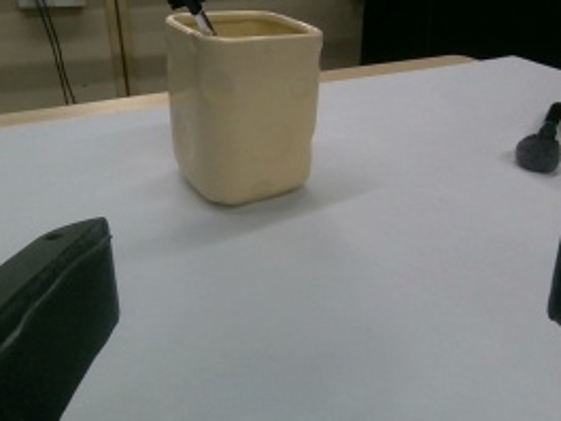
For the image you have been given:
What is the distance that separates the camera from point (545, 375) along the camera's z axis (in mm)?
204

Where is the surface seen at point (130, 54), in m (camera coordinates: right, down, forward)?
(-0.476, -0.496, 1.461)

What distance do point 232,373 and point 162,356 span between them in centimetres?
3.3

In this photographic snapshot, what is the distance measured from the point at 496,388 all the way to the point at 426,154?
0.236 metres

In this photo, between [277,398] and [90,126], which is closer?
[277,398]

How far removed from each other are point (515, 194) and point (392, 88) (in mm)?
247

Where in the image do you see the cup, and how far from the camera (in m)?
(245,105), 0.266 m

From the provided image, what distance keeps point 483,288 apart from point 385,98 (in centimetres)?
30.7

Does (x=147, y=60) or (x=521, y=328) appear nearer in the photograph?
(x=521, y=328)

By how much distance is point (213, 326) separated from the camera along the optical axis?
221 millimetres

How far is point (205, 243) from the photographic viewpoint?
0.899 ft

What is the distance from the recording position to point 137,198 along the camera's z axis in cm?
31.2

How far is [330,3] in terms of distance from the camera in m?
1.798

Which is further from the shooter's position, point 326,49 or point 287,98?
point 326,49

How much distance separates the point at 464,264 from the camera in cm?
26.8

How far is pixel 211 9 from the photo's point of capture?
1.536 m

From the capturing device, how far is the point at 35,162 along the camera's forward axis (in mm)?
349

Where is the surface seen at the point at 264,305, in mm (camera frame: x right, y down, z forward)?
(-8, 48, 234)
